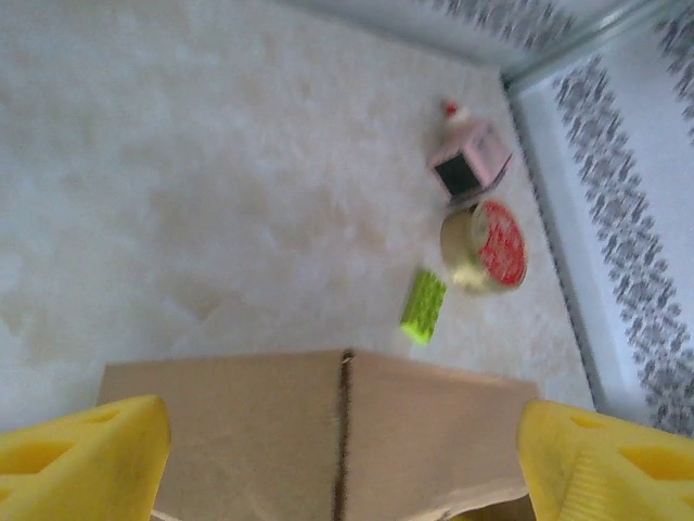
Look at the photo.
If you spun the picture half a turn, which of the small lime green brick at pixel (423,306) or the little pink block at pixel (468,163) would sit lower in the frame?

the little pink block

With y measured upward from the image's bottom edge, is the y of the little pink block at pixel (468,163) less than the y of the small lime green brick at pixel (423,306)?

no

